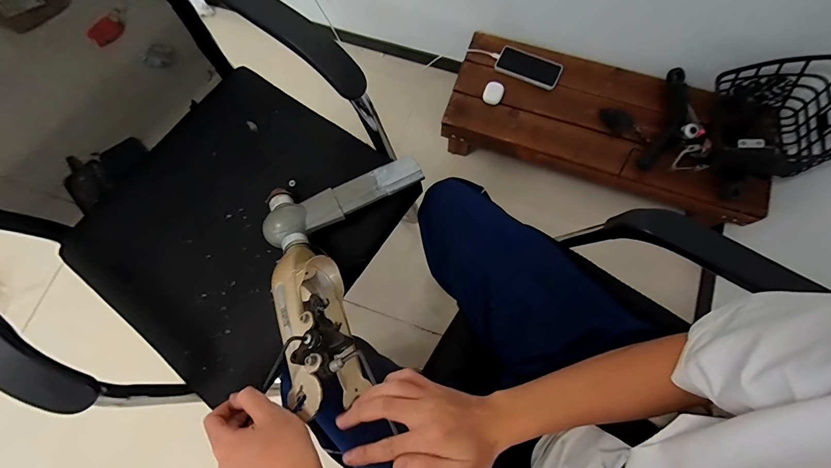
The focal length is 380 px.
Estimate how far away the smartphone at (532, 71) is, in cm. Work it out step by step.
Edges: (498, 56), (559, 79)
Actual size parallel to the image plane ≈ 17.2 cm
Apparent size = √((559 − 498)² + (79 − 56)²) = 65 px
Distance from the camera = focal length × actual size ÷ apparent size = 380 × 17.2 ÷ 65 = 100.6 cm
